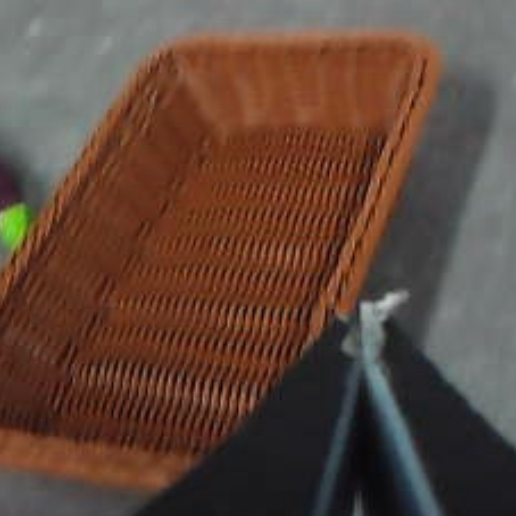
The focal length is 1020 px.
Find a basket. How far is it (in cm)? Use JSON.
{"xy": [217, 214], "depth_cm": 59.0}
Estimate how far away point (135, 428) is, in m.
0.499
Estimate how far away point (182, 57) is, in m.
0.618
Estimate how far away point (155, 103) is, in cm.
60.6
